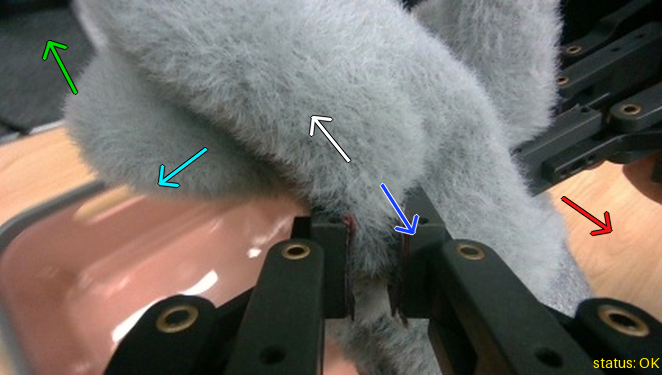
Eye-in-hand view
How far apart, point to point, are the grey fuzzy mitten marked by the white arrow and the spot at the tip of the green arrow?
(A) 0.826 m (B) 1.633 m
B
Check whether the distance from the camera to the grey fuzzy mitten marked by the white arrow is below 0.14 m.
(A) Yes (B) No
A
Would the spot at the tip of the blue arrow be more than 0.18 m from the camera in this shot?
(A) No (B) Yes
A
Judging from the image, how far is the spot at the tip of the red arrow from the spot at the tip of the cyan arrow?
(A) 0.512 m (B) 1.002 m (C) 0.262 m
A
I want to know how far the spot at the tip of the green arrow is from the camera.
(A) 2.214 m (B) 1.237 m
B
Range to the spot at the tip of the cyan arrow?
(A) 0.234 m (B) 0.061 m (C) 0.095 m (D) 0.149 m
C
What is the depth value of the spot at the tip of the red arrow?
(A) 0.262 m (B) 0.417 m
B
